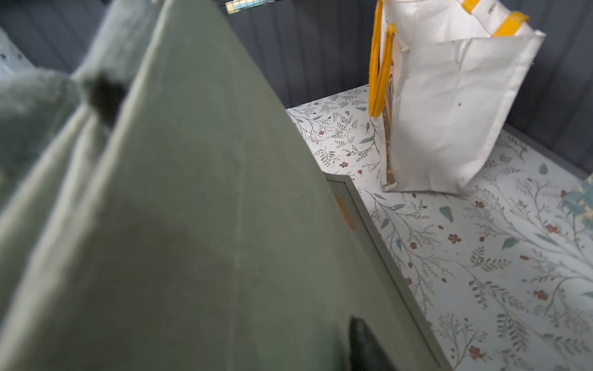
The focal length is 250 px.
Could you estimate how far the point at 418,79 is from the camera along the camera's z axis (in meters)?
0.314

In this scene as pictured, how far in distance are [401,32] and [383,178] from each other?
30.4 cm

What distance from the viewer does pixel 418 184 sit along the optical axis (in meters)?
0.426

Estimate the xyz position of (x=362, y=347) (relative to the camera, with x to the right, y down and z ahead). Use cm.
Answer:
(2.0, 4.7, 7.5)

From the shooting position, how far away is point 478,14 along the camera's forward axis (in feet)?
1.266

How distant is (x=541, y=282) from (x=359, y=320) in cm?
37.0

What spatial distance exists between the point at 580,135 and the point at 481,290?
34.5 cm

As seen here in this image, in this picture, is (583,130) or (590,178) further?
(583,130)

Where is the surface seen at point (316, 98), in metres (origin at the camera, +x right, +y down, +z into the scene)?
(0.065, -0.260, 0.797)

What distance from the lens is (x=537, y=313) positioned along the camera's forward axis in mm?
284

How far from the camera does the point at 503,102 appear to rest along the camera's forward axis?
31.3 cm

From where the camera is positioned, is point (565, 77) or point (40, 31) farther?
point (40, 31)

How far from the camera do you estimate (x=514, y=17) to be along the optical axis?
0.310 meters

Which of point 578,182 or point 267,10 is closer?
point 578,182

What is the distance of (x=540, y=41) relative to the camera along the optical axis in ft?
0.858

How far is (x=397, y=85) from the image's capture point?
12.79 inches

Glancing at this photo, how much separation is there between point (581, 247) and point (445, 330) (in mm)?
224
